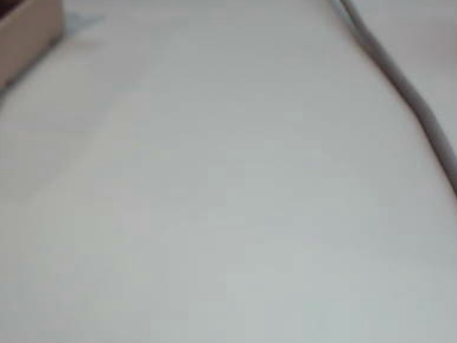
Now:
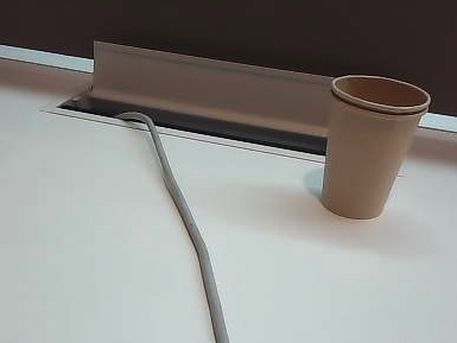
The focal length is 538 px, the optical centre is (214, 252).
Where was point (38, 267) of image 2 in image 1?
[232, 148]
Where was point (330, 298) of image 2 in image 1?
out of view
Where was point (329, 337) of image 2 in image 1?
out of view
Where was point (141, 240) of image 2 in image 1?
[343, 105]
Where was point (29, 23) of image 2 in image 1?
out of view
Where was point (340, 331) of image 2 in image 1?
out of view
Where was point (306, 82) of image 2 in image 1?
out of view
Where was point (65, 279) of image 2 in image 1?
[265, 158]
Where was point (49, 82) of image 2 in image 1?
out of view
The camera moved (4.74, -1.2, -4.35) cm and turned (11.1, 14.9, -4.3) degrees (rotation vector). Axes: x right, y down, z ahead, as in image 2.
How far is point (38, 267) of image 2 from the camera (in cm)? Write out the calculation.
In image 1: (232, 148)
Lens distortion: small
Without the rotation = (232, 148) rotated by (-11.1, -14.9, 4.3) degrees = (95, 249)
Disparity in x = 95 − 38 = 57 px
Pixels from centre = 95 − 214 = -119 px
Depth = (focal length × move right − pixels from centre × move ahead) / disparity = (538 × 4.74 − (-119) × (-4.35)) / 57 = (2550.12 − 517.65) / 57 = 2032.47 / 57 = 35.7 cm
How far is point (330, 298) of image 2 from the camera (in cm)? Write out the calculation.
In image 1: out of view, so can't triangulate
Estimated depth ≈ 35.9 cm
